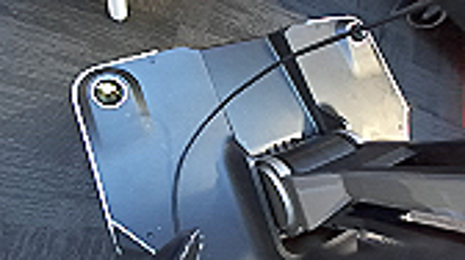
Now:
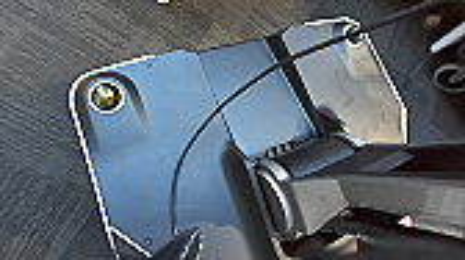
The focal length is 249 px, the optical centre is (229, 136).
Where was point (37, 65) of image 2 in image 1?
[14, 123]
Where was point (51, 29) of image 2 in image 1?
[15, 81]
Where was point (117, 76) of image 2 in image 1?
moved
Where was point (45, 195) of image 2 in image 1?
[68, 246]
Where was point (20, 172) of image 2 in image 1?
[36, 233]
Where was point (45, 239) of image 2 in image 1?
out of view
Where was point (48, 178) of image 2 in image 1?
[65, 230]
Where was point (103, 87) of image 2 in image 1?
moved
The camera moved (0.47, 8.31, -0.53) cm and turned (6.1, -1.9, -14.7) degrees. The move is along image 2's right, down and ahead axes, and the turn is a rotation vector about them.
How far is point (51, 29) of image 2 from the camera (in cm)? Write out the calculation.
Match in image 1: (15, 81)
Lens distortion: small
With the camera's turn undone = (15, 81) rotated by (-6.1, 1.9, 14.7) degrees = (51, 61)
Parallax in y = 61 - 29 = 32 px
Pixels from centre = 61 - 136 = -75 px
Depth = (focal length * move down - pixels from centre * move ahead) / parallax = (249 * 8.31 - (-75) * (-0.53)) / 32 = (2069.19 - 39.75) / 32 = 2029.44 / 32 = 63.4 cm
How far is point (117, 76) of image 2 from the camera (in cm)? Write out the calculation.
Match in image 1: it moved, so can't triangulate
Depth ≈ 41.1 cm
